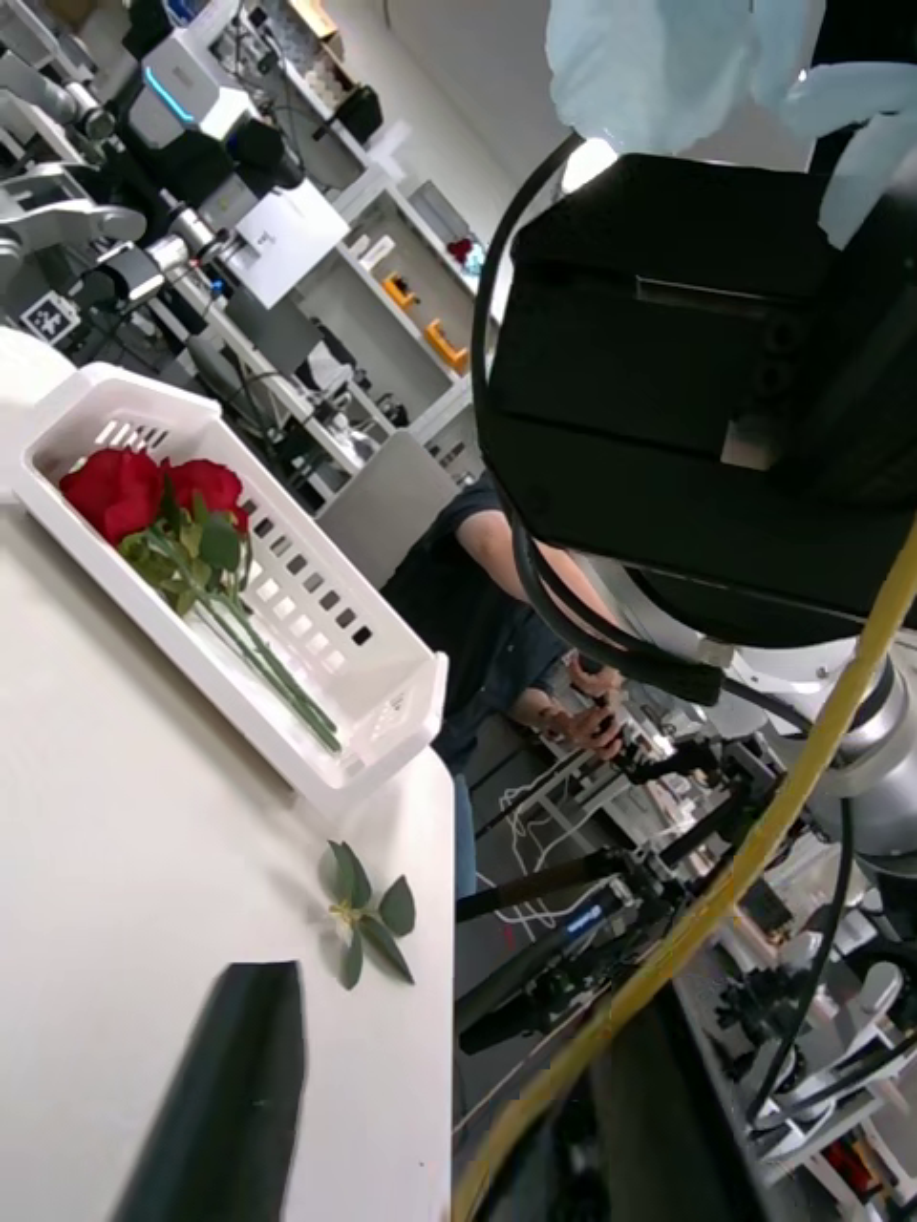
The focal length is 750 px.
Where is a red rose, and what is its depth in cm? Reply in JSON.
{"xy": [115, 493], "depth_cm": 54.2}
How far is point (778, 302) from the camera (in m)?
0.113
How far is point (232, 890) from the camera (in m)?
0.436
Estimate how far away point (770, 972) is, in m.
1.967
